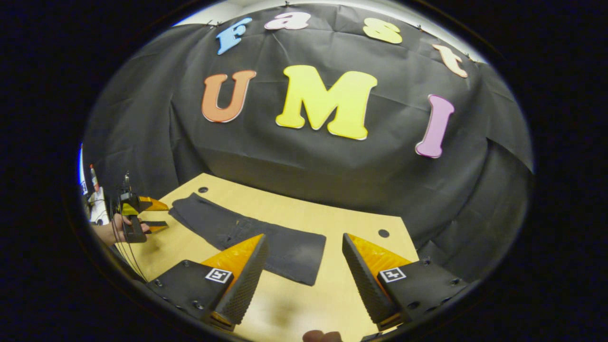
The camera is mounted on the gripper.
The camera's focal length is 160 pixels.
The surface at (288,198) is at a depth of 71.1 centimeters.
Comparing how far the surface at (235,179) and the surface at (321,175) are from the camera, the farther is the surface at (235,179).
The distance from the surface at (425,211) to the surface at (322,215) is 58.0 centimeters.
Looking through the camera, the surface at (425,211) is about 61.5 centimeters away.
The surface at (184,192) appears at a camera distance of 57.5 centimeters.
